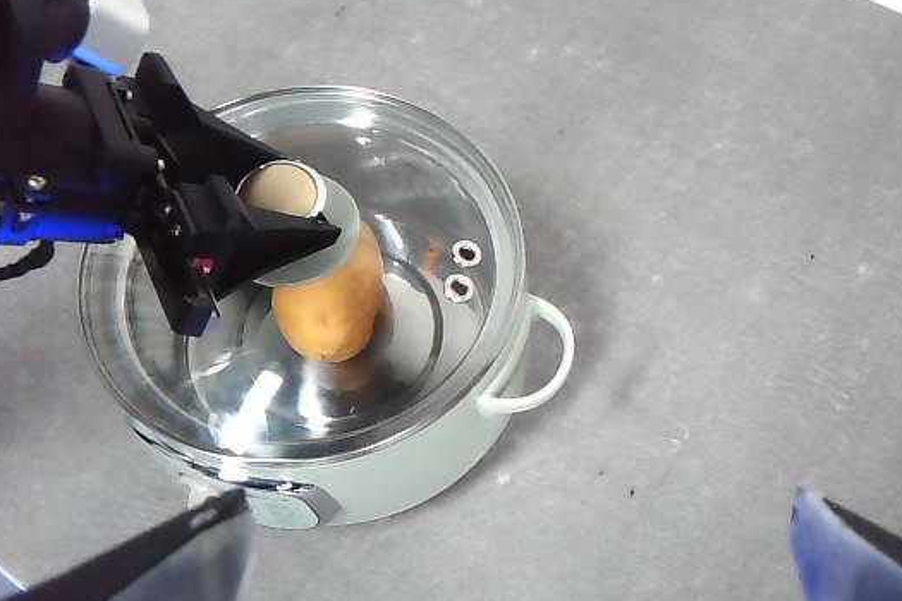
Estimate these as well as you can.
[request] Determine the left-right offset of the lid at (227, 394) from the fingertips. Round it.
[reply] 19 cm left to line up with the lid at (227, 394).
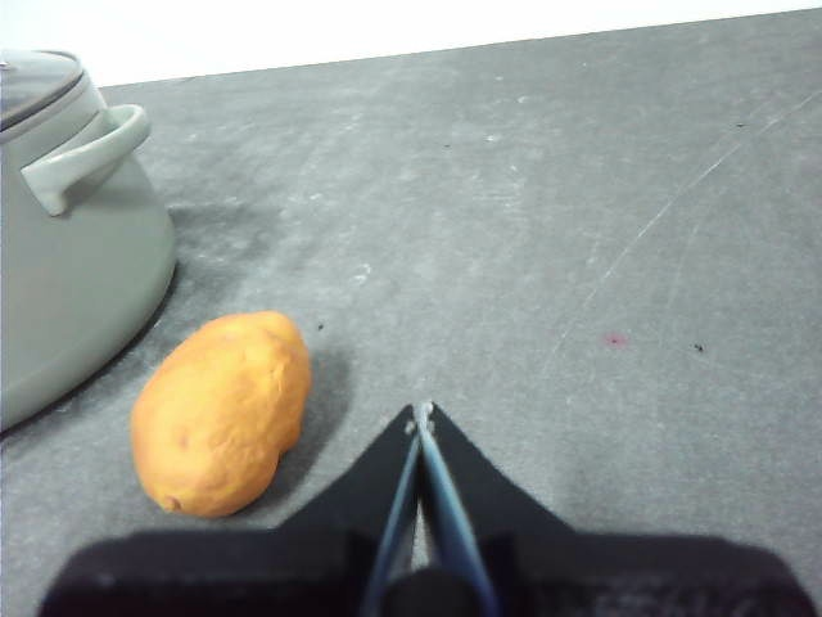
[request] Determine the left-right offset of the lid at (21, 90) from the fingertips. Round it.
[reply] 19 cm left to line up with the lid at (21, 90).
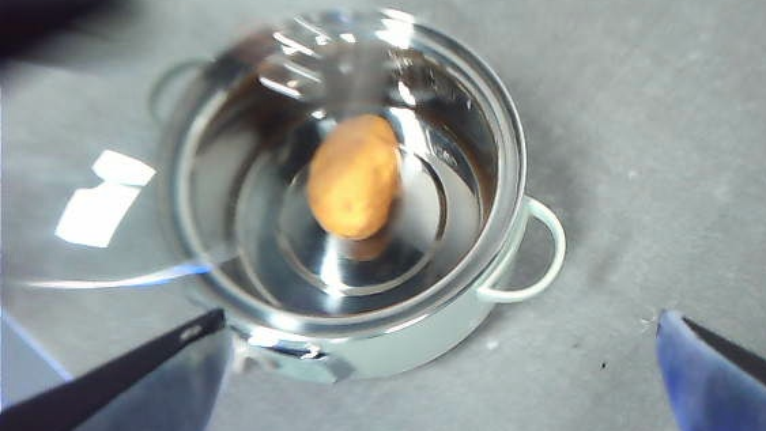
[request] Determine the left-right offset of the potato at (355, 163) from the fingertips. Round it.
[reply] 6 cm left to line up with the potato at (355, 163).
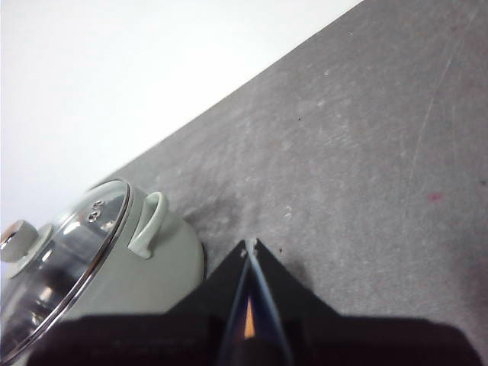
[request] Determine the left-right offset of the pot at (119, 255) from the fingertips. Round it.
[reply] 12 cm left to line up with the pot at (119, 255).
